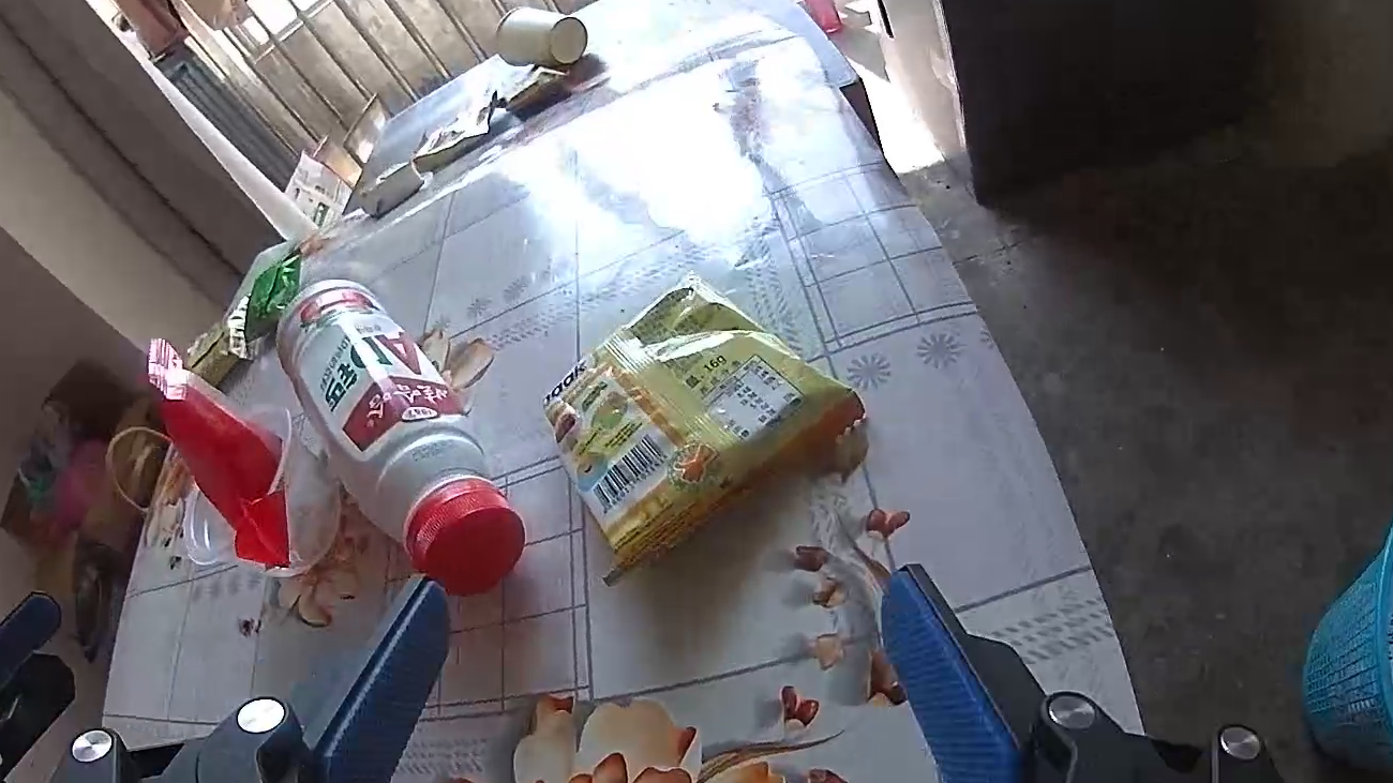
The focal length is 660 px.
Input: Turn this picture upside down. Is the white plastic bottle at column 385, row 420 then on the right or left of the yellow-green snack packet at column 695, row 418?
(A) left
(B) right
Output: (B) right
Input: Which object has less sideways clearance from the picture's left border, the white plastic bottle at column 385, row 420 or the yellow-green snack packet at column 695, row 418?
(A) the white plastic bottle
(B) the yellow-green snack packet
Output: (A) the white plastic bottle
